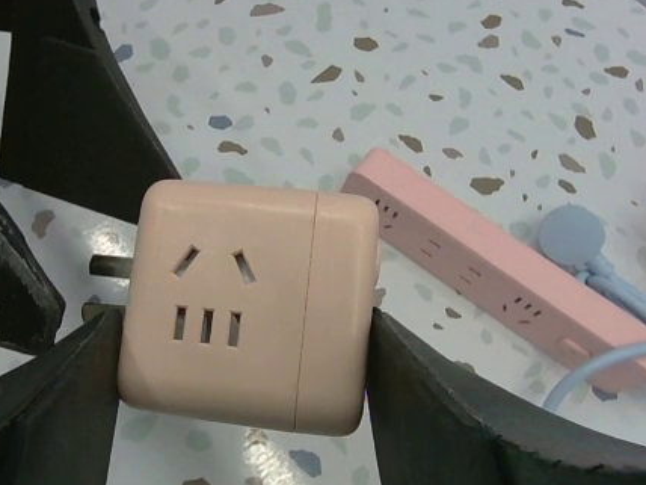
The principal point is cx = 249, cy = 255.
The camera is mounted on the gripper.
(1) Report x, y, z in cm for the pink power strip, relative to the camera, with axes x right, y down, z forward.
Solution: (13.0, -0.1, 33.4)
(2) Can you work out the 3D position of the peach cube plug relative to the camera? Please use x right, y down, z forward and give the numbers in cm.
Solution: (0.1, 1.1, 13.3)
